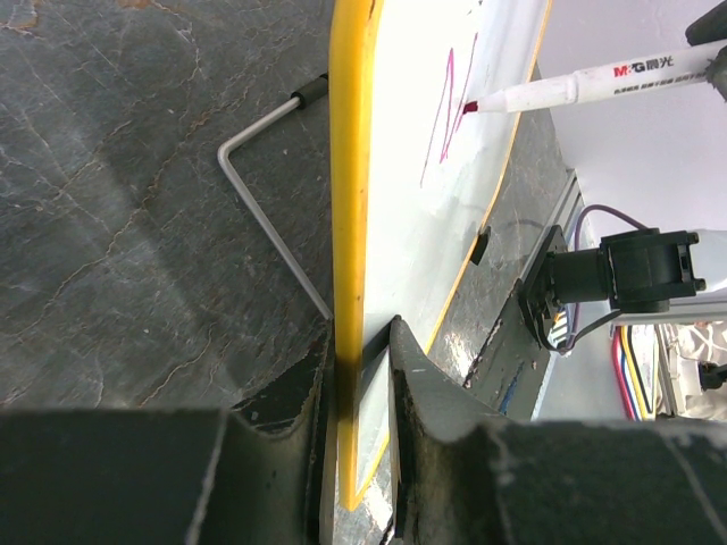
[INFO] distance camera to the point at (x=138, y=193) (centimeters): 17.2
[INFO] estimated depth of the point at (x=534, y=148) (centimeters): 60.1
[INFO] distance from camera to the point at (x=402, y=122) (centimeters): 9.1
[INFO] est. distance the point at (x=402, y=122) to the point at (x=660, y=276) (centimeters): 45.7
